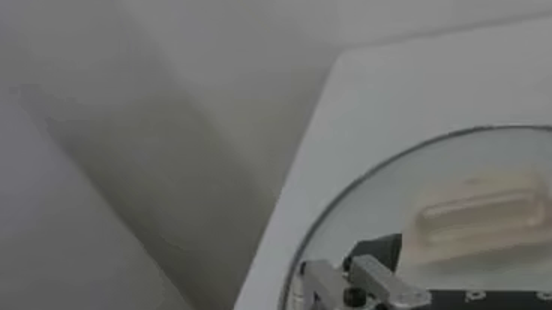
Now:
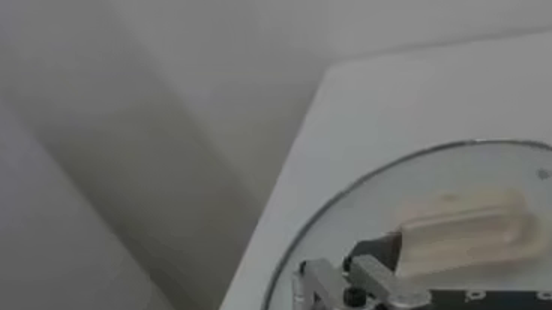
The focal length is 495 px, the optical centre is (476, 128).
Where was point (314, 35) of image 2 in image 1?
[323, 23]
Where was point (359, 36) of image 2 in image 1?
[369, 23]
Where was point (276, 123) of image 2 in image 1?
[287, 114]
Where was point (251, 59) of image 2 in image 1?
[260, 49]
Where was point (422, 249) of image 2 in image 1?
[445, 234]
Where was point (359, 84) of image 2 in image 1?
[370, 72]
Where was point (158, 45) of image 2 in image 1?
[166, 37]
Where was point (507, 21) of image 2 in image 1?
[519, 5]
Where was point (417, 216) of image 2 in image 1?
[439, 201]
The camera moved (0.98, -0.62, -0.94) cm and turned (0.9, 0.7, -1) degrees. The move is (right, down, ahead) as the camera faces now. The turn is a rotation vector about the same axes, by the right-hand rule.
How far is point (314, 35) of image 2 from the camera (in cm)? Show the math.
Same point in image 1: (323, 23)
Lens distortion: small
Without the rotation = (323, 23) rotated by (-0.9, -0.7, 1) degrees = (319, 28)
Parallax in y = 28 - 35 = -7 px, too small to triangulate
Depth by eye ~ 62.2 cm
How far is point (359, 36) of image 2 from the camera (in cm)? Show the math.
Same point in image 1: (369, 23)
Lens distortion: small
Without the rotation = (369, 23) rotated by (-0.9, -0.7, 1) degrees = (365, 29)
Parallax in y = 29 - 36 = -7 px, too small to triangulate
Depth by eye ~ 62.7 cm
